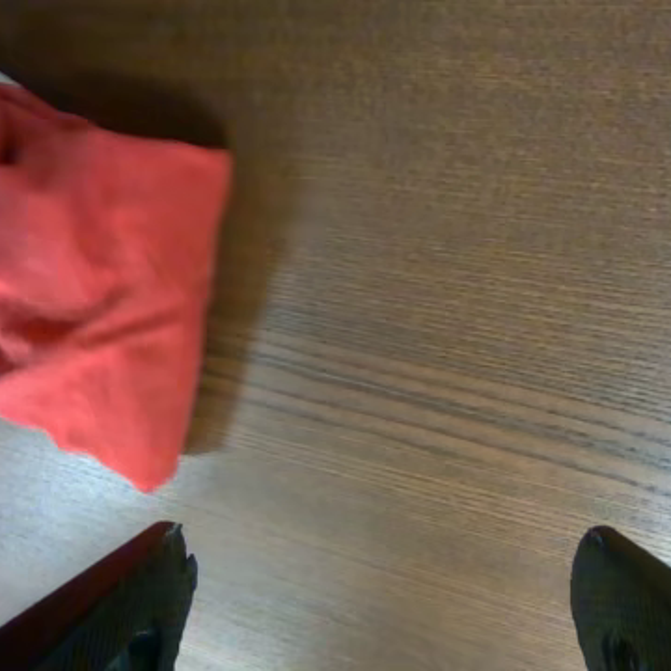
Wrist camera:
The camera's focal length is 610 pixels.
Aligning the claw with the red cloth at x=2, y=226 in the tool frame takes 0.139m left and 0.016m up.
